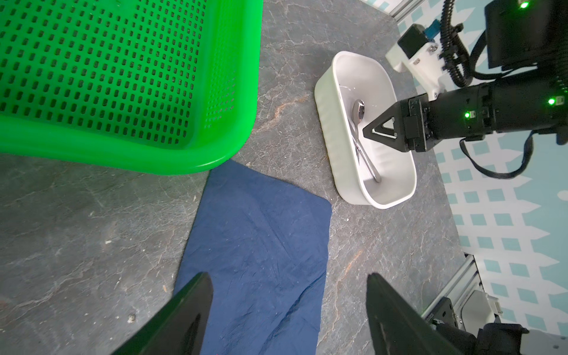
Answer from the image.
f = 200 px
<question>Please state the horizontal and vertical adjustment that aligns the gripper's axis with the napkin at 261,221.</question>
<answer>32 millimeters to the left, then 83 millimeters down</answer>
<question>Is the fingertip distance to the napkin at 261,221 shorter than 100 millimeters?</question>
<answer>nope</answer>
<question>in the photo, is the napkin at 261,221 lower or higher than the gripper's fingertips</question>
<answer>higher</answer>
